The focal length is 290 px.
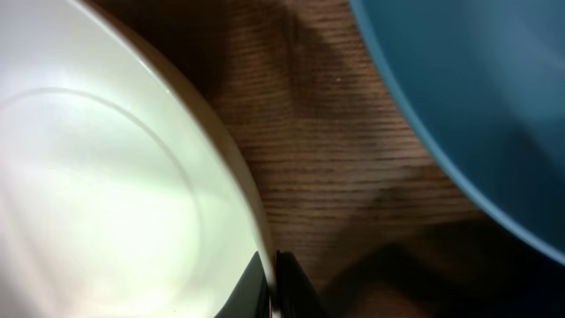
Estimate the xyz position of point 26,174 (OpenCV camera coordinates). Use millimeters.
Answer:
(-118, 8, 132)

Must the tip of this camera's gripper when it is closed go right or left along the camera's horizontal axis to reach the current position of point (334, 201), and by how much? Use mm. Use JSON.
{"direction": "right", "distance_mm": 22}

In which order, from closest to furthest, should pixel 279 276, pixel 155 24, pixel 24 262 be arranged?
1. pixel 279 276
2. pixel 155 24
3. pixel 24 262

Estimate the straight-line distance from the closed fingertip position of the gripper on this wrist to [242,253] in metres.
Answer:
0.027

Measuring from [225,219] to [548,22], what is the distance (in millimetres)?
124

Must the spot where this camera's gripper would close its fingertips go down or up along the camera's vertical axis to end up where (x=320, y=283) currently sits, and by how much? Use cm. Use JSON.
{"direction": "down", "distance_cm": 2.1}

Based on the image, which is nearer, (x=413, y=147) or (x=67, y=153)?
(x=413, y=147)

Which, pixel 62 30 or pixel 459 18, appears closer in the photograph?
pixel 459 18

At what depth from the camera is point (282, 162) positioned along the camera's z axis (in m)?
0.111

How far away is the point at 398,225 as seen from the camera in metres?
0.113

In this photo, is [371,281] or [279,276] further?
[371,281]

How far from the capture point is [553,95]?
8.5cm

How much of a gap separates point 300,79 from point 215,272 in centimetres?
9.0

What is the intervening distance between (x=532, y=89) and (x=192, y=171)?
11.8cm

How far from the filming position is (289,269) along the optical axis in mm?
75

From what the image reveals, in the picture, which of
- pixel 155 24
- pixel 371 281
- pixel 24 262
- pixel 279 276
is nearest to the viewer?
pixel 279 276

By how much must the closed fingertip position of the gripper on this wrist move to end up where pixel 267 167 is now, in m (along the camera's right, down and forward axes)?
(-0.005, -0.031, 0.018)

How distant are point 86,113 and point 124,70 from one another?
0.029 metres

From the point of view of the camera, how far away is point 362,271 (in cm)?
12.2

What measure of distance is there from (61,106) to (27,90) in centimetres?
1.4

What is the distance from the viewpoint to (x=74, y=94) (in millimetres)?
115

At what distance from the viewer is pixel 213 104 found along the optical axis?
0.108 metres

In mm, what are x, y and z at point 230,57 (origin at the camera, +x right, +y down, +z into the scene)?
(-17, -36, 101)

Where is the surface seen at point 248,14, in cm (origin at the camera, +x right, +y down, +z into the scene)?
(-1.1, -4.8, 9.6)

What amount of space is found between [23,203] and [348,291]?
0.526 feet

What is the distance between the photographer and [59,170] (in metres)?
0.129

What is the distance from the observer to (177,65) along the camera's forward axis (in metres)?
0.105
